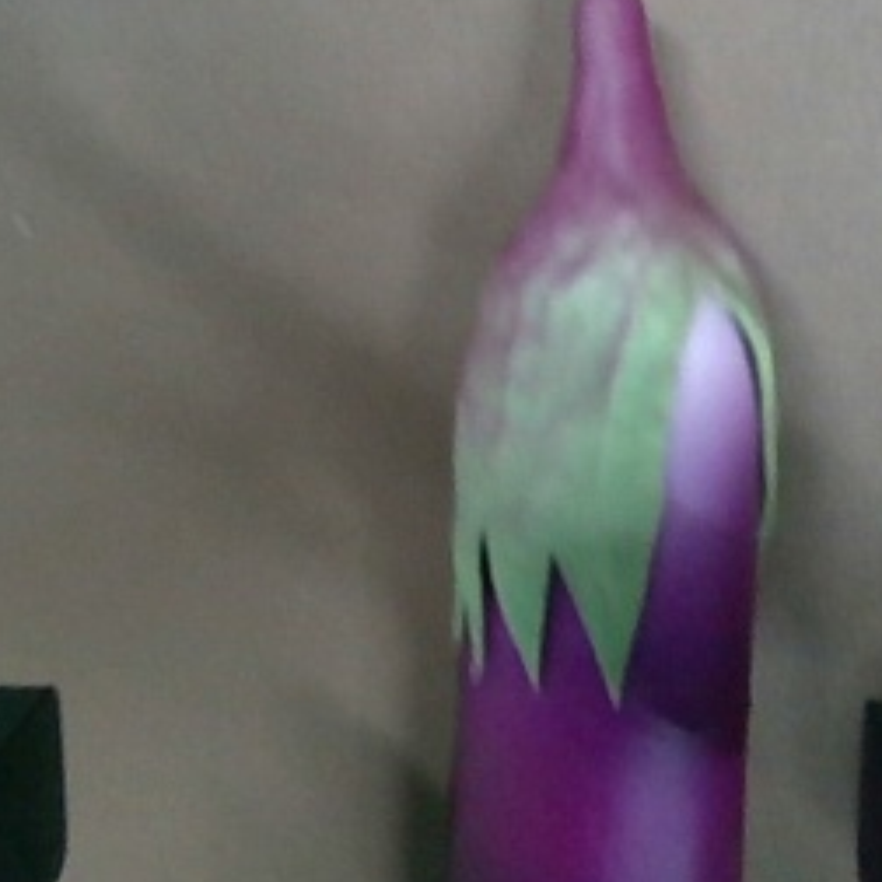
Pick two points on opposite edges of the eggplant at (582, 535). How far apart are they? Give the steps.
Actual size ≈ 3.4 cm
Endpoints: (452, 534), (760, 537)
Size in pixels = √((760 − 452)² + (537 − 534)²) = 308 px
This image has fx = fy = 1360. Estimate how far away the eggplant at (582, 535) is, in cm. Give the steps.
Depth = focal length × actual size / size in pixels = 1360 × 3.4 / 308 = 15.0 cm
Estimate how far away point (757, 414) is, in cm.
14.4
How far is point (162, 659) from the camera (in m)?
0.190
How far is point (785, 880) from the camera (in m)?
0.188
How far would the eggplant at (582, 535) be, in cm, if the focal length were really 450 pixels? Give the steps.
Depth = focal length × actual size / size in pixels = 450 × 3.4 / 308 = 5.0 cm
